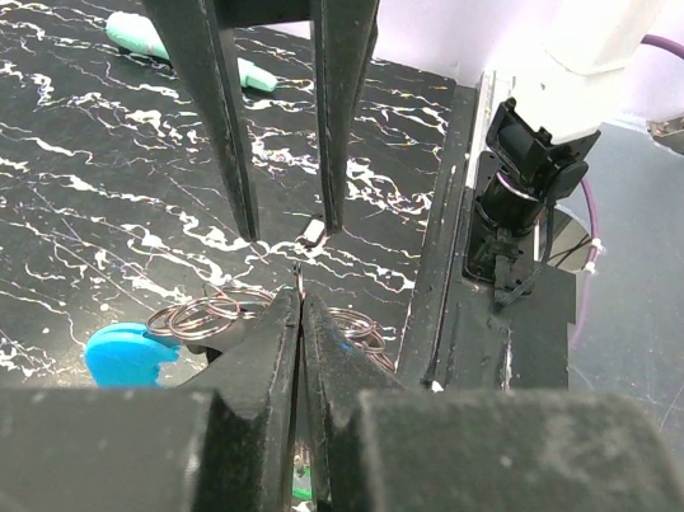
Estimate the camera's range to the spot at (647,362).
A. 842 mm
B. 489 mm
B. 489 mm
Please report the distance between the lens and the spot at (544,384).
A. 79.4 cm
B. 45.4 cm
B. 45.4 cm
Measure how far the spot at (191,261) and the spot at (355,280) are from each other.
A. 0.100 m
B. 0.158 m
B. 0.158 m
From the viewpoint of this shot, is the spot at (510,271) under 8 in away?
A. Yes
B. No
B. No
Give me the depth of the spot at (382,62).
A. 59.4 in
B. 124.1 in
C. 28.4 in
C. 28.4 in
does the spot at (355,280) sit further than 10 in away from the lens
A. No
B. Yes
B. Yes
